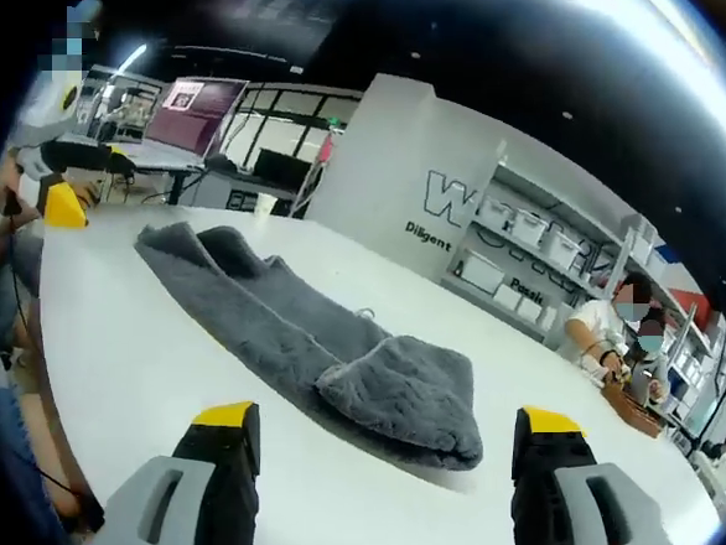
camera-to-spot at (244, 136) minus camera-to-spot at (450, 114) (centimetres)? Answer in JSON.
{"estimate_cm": 156}
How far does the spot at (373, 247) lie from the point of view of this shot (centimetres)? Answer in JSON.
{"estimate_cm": 299}
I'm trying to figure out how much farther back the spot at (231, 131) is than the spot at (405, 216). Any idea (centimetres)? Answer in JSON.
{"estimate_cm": 135}
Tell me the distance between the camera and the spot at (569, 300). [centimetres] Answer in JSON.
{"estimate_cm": 227}
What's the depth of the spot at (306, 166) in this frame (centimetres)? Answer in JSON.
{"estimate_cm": 329}
